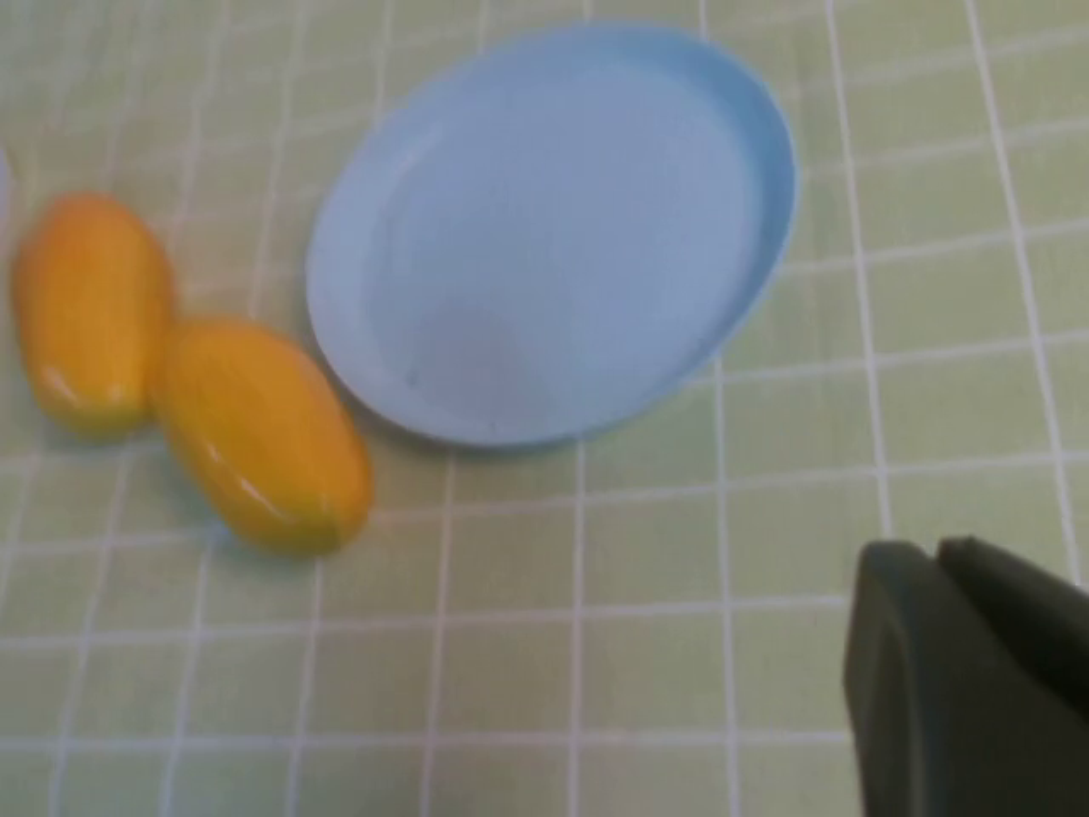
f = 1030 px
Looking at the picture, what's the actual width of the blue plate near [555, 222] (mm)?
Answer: 188 mm.
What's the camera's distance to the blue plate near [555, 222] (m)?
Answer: 0.402 m.
